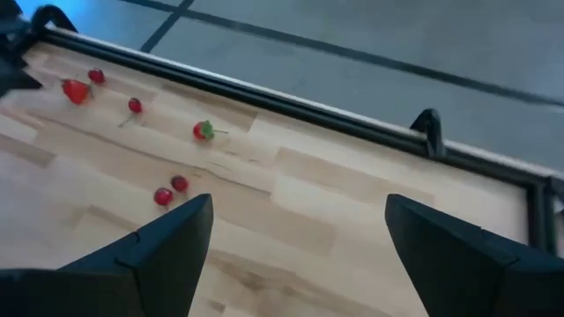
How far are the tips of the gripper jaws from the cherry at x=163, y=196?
30.9 centimetres

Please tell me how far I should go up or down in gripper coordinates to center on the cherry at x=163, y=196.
12.3 centimetres down

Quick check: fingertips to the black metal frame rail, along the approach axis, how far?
24.1 centimetres

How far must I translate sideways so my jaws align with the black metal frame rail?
33.5 centimetres to the right

